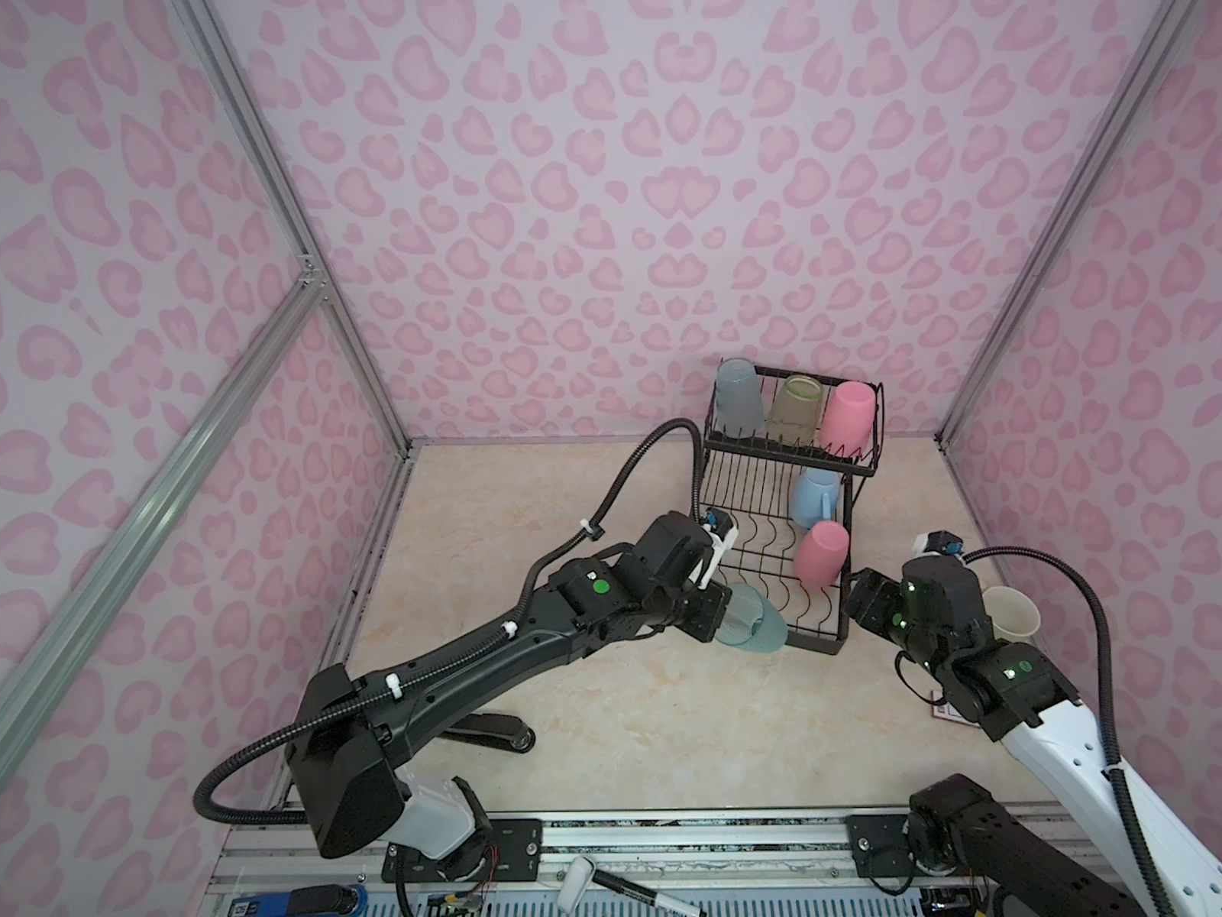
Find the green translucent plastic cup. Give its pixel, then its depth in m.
(790, 424), 0.938 m
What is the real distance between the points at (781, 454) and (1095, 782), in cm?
52.3
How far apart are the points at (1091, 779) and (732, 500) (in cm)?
69.7
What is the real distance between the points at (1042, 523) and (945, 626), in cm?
58.5
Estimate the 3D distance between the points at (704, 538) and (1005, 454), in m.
0.81
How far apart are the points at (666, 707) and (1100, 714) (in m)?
0.54
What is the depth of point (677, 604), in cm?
62.1
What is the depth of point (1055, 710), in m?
0.49
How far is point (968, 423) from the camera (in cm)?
120.3
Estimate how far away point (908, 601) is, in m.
0.60
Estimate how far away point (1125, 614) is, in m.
0.83
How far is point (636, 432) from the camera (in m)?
1.25
